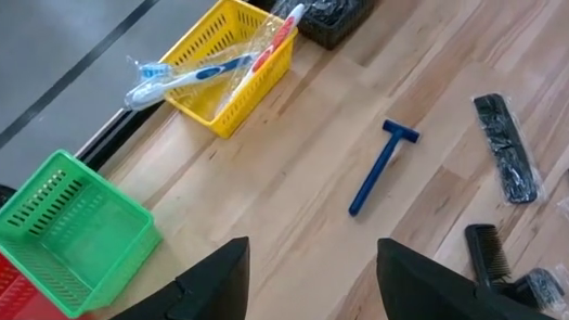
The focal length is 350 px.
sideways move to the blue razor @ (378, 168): 9.0 centimetres to the right
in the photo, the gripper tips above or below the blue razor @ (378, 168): below
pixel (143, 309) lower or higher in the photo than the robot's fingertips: lower
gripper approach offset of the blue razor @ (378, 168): 25.4 centimetres
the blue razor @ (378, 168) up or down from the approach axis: down
